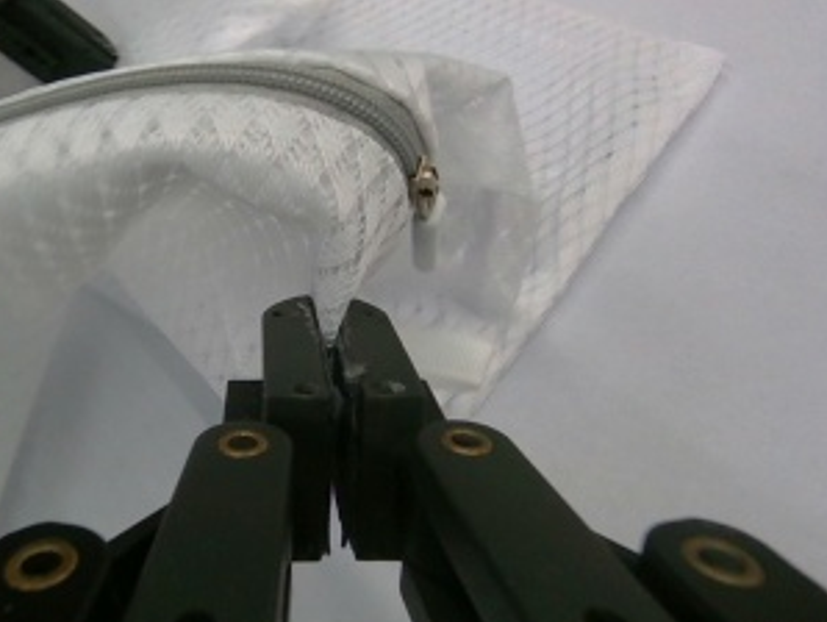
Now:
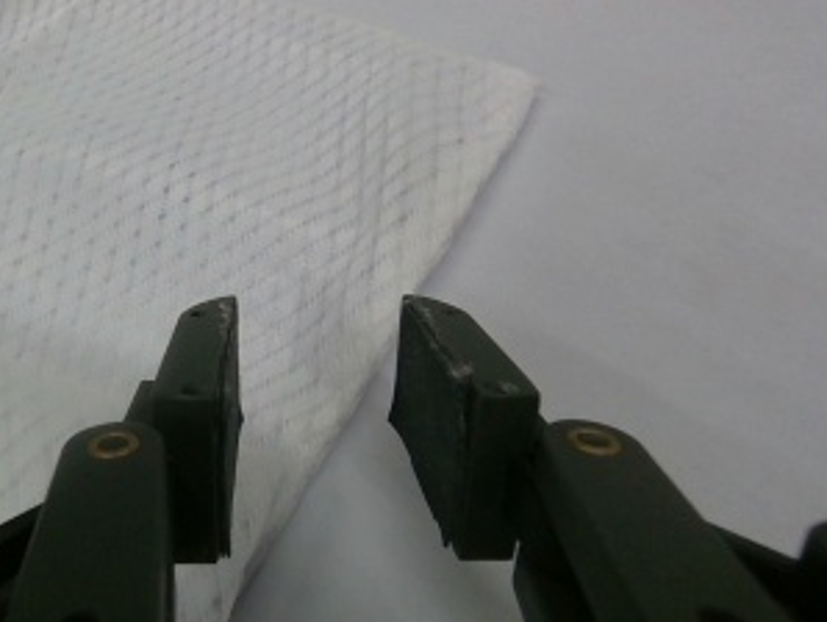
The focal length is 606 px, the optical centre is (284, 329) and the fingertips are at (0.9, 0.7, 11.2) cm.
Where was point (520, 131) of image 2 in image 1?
[700, 104]
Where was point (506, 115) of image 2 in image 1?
[695, 85]
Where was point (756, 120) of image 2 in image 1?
out of view
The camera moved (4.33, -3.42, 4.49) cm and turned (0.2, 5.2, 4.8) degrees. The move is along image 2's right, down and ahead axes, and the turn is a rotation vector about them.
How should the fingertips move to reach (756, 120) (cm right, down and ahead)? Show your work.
In image 1: out of view, so can't triangulate
Depth ≈ 14.3 cm
Right of the camera ≈ 11.3 cm
Down from the camera ≈ -5.0 cm
Offset = (right, down, depth) − fingertips = (11.3, -5.0, 14.3) − (0.9, 0.7, 11.2) = (10.4, -5.7, 3.1) cm
If I closed now, would that point be between the fingertips? no
